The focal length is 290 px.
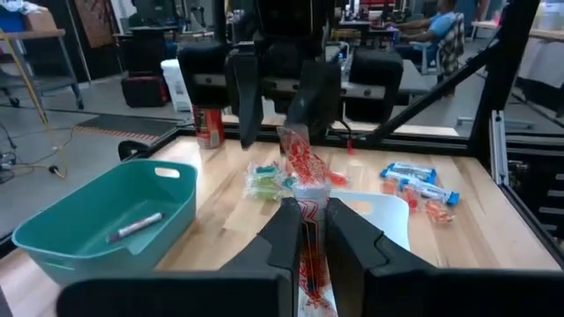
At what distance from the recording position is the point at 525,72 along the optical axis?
345.0cm

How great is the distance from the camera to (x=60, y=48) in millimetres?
3794

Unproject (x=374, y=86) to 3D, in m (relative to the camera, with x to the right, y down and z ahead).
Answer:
(0.073, -0.060, 0.229)

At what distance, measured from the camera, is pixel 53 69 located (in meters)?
3.916

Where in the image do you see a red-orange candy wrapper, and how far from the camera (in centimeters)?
[304, 167], 10.3 centimeters

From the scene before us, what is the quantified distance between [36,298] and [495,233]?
60.5cm

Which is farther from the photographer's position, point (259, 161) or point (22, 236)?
point (259, 161)

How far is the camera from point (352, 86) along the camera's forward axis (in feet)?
0.766

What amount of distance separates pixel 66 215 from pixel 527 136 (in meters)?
0.916

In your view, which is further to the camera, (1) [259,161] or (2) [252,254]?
(1) [259,161]

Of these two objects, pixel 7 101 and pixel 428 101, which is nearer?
pixel 428 101

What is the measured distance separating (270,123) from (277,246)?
0.755 m

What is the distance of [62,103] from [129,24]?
1.555m

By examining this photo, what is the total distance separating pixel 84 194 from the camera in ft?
1.315

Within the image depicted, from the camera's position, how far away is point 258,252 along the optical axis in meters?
0.065

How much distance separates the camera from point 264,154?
2.170 ft

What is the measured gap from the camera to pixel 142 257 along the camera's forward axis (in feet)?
1.096

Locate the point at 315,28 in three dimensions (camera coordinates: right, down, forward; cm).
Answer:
(2.5, -10.6, 22.8)
